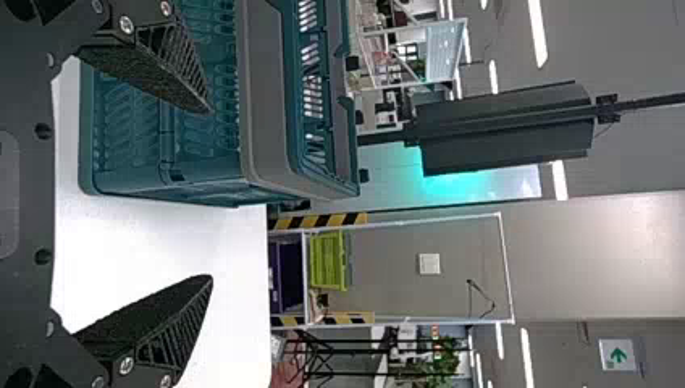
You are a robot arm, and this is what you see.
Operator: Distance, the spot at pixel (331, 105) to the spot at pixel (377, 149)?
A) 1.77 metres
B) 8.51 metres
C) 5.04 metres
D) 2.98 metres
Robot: A)
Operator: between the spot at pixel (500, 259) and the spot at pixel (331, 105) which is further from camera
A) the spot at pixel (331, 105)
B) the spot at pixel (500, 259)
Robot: B)
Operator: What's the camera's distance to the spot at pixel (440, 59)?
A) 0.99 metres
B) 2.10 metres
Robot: B)
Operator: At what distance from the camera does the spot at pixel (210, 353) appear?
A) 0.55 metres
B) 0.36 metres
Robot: A)
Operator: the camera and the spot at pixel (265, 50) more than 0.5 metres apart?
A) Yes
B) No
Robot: B)
